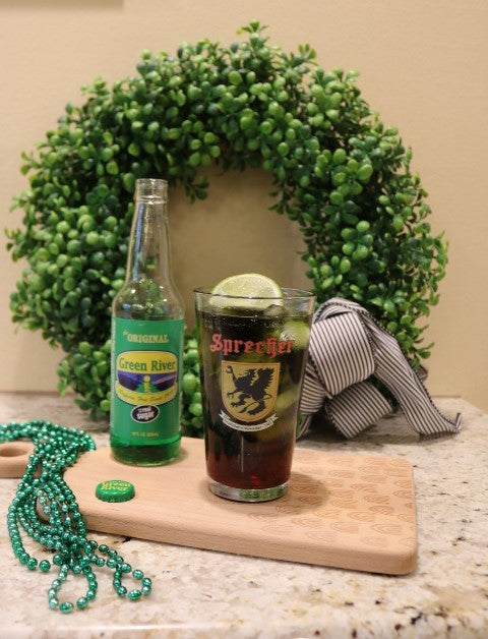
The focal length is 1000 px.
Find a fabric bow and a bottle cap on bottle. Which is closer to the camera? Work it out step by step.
Fabric bow: at (351, 372), depth ≈ 92.6 cm
Bottle cap on bottle: at (115, 490), depth ≈ 73.5 cm
Compare the depths: 73.5 < 92.6
Closer to the camera: bottle cap on bottle
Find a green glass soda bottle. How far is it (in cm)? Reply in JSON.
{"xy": [146, 340], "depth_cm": 80.7}
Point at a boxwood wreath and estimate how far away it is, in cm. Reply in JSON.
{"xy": [236, 135], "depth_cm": 99.0}
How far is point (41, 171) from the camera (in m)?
1.02
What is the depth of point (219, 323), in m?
0.73
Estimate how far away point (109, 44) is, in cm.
107.2
